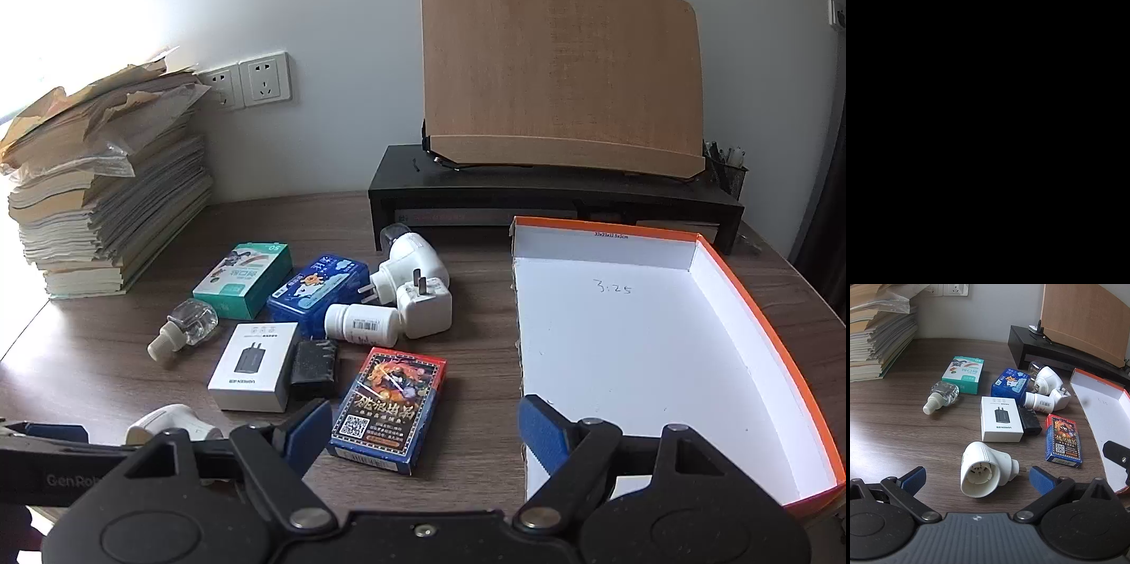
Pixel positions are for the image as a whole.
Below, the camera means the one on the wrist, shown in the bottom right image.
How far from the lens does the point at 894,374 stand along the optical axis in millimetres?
329

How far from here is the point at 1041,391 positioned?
1.043 ft

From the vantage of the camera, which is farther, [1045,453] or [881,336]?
[881,336]

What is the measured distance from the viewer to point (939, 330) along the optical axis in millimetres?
501

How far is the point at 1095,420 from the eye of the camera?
319 mm

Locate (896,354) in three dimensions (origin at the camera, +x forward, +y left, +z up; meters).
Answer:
(0.366, 0.259, 0.200)

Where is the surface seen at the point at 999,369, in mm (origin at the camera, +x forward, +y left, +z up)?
(393, -26, 139)

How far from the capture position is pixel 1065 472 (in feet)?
0.734

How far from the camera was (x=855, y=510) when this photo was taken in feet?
0.146

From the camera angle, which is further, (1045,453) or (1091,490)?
(1045,453)

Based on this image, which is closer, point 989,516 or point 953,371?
point 989,516

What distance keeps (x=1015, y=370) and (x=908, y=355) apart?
1.026 feet

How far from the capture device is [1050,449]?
0.756 feet

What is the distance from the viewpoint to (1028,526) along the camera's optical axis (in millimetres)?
52

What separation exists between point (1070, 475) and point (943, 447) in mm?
199

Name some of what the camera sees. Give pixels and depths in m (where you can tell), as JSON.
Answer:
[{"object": "green plaster box", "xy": [964, 374], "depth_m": 0.298}, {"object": "white plug-in vaporizer", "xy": [983, 469], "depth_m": 0.171}, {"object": "clear refill bottle", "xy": [942, 396]}, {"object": "white pill bottle", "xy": [1039, 402], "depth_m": 0.282}, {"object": "blue tin", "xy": [1010, 383], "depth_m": 0.298}, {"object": "white charger box", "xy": [1000, 419], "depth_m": 0.239}]

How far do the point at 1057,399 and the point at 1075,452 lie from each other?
0.111 metres

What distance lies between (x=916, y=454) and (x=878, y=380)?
0.796 feet
